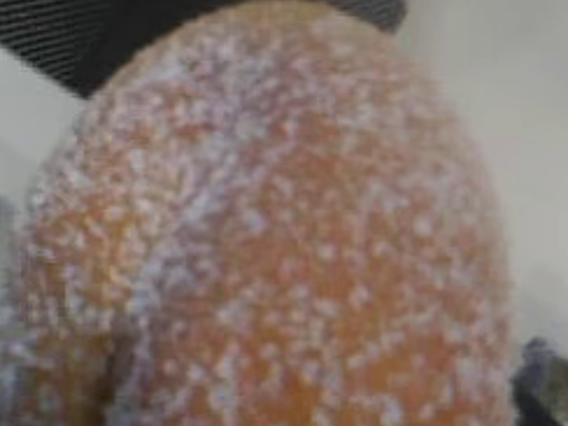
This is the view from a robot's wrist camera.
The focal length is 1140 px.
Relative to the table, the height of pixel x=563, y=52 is 0.000 metres.
